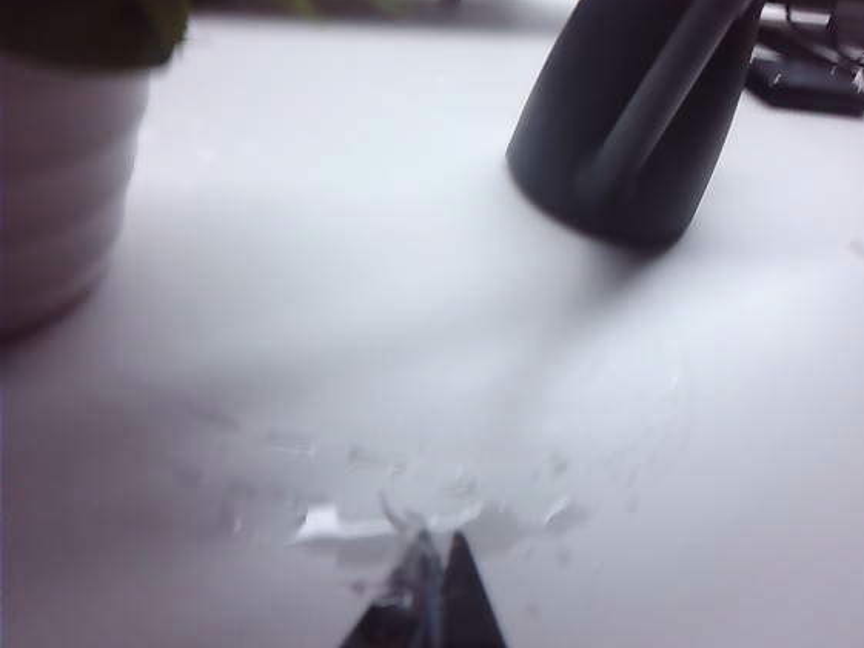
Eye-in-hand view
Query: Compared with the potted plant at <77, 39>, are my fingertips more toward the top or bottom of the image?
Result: The fingertips are nearer the bottom of the image than the potted plant at <77, 39>.
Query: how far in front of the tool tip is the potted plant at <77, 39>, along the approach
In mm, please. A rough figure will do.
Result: The potted plant at <77, 39>: 99 mm.
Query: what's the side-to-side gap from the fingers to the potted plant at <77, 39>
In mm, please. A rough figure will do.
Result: 88 mm to the left, roughly.
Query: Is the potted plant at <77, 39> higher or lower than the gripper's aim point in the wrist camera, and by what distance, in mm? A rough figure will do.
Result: It's 50 mm up.
